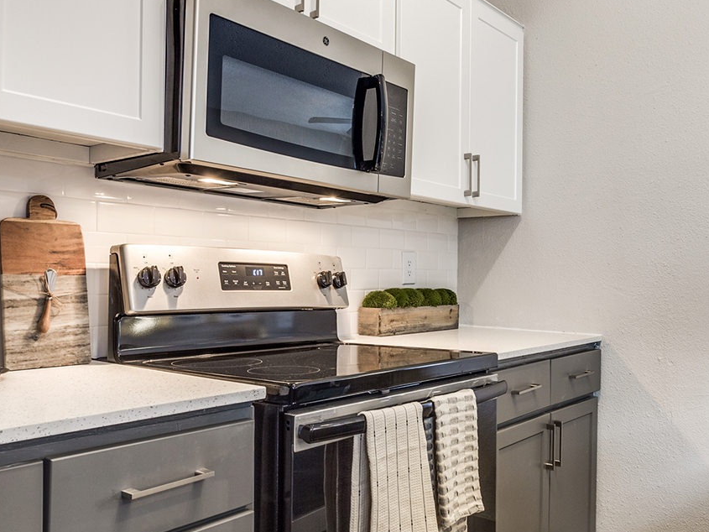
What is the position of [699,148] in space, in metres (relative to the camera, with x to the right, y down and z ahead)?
(1.22, -0.42, 2.34)

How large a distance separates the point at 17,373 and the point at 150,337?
317mm

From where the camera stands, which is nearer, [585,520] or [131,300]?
[131,300]

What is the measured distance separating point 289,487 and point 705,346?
5.47 ft

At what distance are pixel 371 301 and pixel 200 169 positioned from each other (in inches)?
37.4

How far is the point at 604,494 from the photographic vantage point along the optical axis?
8.22 feet

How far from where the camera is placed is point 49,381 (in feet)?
4.64

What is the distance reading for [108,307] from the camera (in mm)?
1776

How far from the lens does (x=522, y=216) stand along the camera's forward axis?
278 centimetres

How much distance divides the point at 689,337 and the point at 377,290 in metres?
1.13

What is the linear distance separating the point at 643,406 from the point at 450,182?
1.09 meters

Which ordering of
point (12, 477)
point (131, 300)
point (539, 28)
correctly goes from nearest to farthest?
point (12, 477), point (131, 300), point (539, 28)

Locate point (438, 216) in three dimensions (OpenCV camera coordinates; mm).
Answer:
(358, -206, 2861)

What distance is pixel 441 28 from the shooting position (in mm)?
2355

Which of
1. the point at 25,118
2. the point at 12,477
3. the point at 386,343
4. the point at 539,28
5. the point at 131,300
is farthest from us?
the point at 539,28

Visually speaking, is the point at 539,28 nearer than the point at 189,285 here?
No

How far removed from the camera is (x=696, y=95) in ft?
7.72

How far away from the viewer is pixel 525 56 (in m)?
2.80

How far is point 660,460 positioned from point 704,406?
0.83 ft

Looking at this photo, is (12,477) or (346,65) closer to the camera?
(12,477)

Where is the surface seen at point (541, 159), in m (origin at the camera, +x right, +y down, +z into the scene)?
(0.76, -0.43, 2.74)

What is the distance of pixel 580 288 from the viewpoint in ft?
8.56

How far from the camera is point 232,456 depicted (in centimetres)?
126
